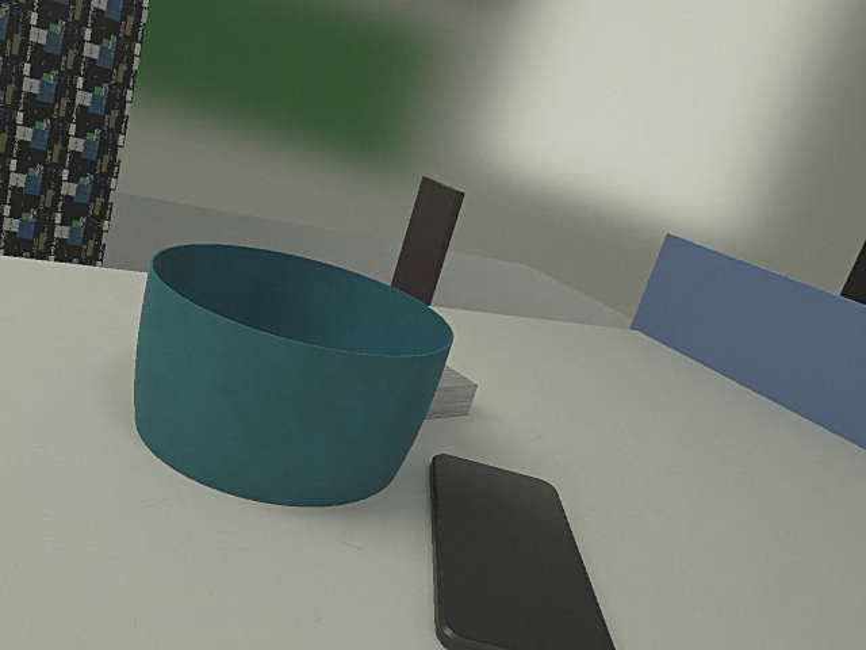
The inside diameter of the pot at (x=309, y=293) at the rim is 0.154 m.
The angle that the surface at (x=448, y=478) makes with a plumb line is 90°.
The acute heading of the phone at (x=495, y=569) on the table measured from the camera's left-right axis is 89°.
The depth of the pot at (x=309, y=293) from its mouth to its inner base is 0.078 m.
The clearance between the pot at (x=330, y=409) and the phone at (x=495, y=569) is 0.016 m.
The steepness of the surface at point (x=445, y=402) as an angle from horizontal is 90°.
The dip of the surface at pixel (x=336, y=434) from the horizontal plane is 86°.
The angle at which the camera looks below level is 15°.
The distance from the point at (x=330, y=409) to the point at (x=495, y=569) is 0.101 m.
